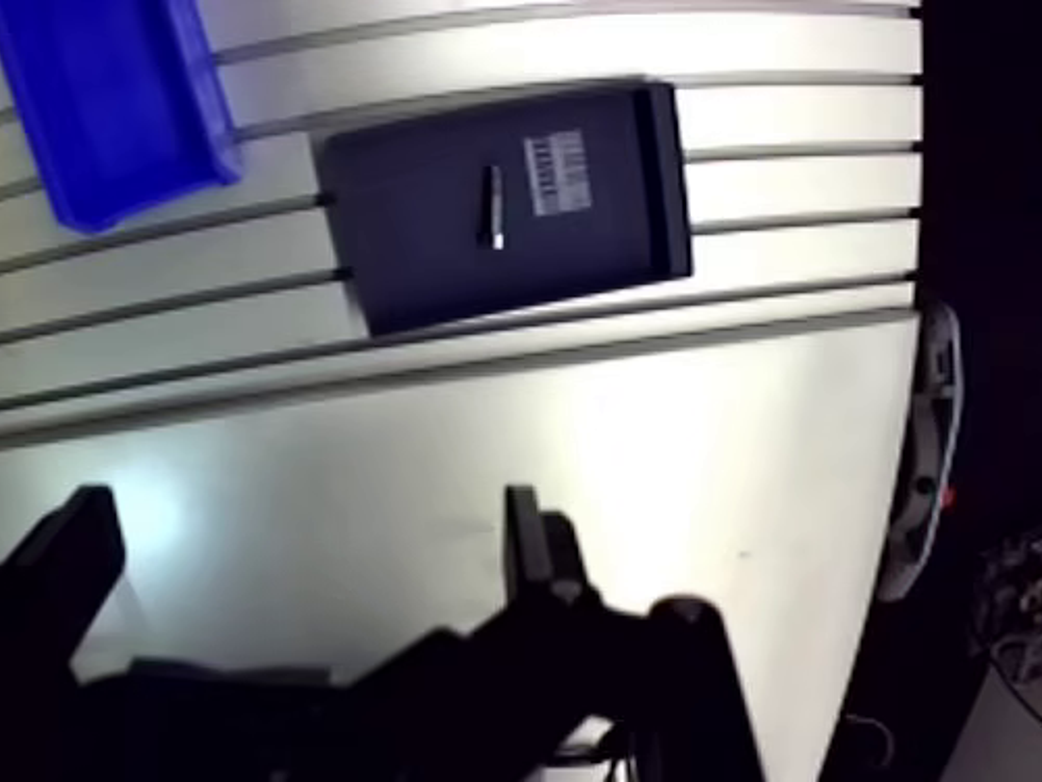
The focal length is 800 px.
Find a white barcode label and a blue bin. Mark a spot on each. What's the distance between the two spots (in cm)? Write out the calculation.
White barcode label: pixel (556, 161), depth ≈ 47.1 cm
Blue bin: pixel (105, 59), depth ≈ 42.4 cm
Offset across the image ≈ 28.5 cm
Depth offset = 47.1 - 42.4 = 4.7 cm
Distance = √(offset across the image² + depth offset²) = √(28.5² + 4.7²) = 28.9 cm
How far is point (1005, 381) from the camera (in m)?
1.682
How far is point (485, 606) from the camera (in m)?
0.616
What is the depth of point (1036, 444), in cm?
178.5
